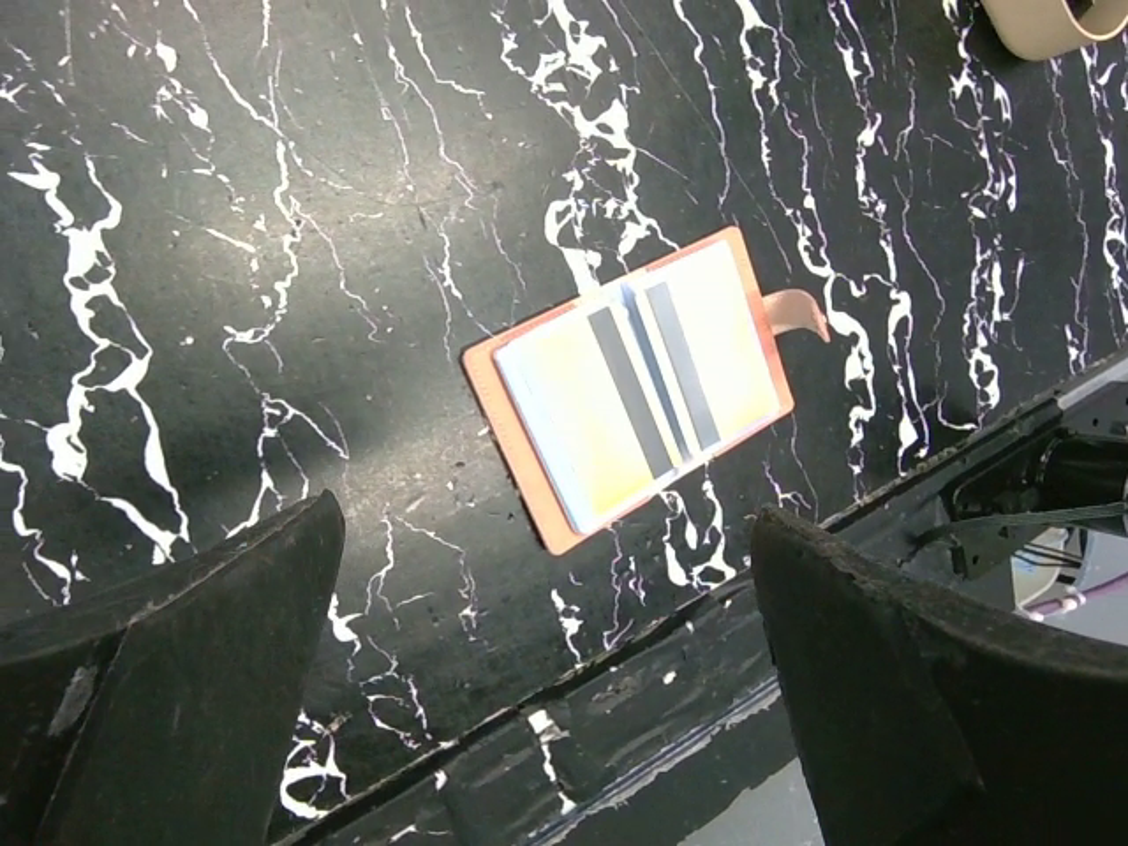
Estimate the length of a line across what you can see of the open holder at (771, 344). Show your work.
True span ≈ 10.1 cm
Edges: (614, 280), (700, 466)
Apparent span = sqrt((700 - 614)^2 + (466 - 280)^2) = 205 px
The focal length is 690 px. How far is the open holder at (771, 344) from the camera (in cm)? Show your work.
Depth = focal length * true span / apparent span = 690 * 10.1 / 205 = 34.0 cm
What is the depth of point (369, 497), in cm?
29.2
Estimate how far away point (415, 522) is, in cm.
30.1
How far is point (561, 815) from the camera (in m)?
0.350
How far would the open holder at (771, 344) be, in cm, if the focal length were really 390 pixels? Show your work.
Depth = focal length * true span / apparent span = 390 * 10.1 / 205 = 19.2 cm
